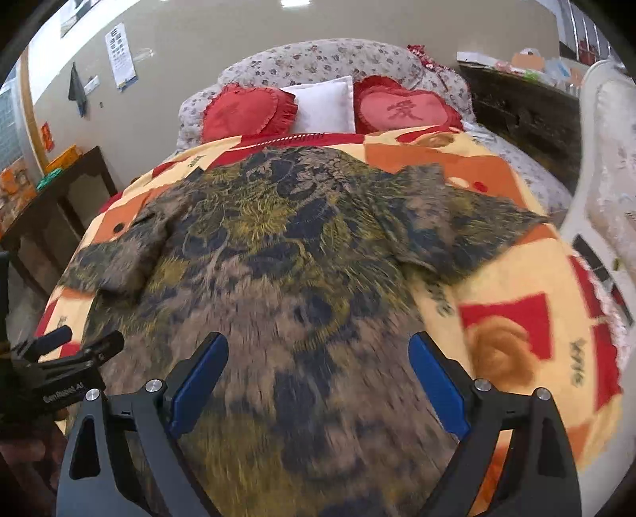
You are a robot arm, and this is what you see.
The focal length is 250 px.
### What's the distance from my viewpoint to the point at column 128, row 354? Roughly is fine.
About 21 cm

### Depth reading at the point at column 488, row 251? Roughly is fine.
About 27 cm

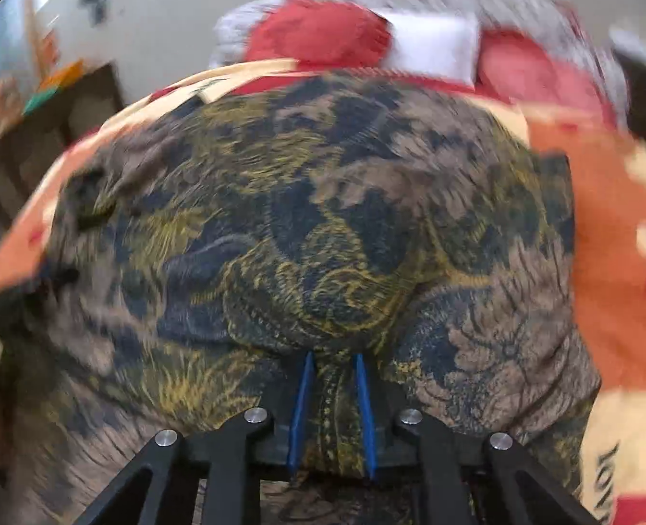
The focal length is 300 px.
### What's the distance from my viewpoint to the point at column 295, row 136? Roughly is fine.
About 21 cm

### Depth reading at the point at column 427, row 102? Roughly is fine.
About 19 cm

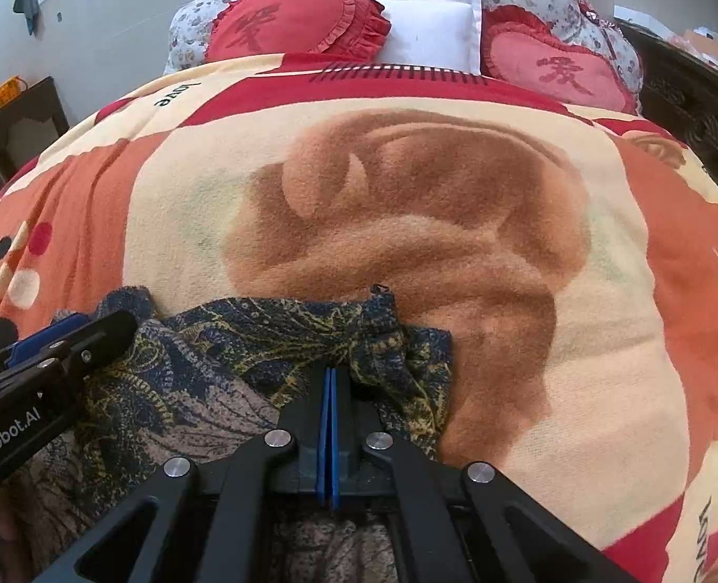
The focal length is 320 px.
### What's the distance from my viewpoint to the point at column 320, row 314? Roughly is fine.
About 11 cm

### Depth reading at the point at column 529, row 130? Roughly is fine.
About 15 cm

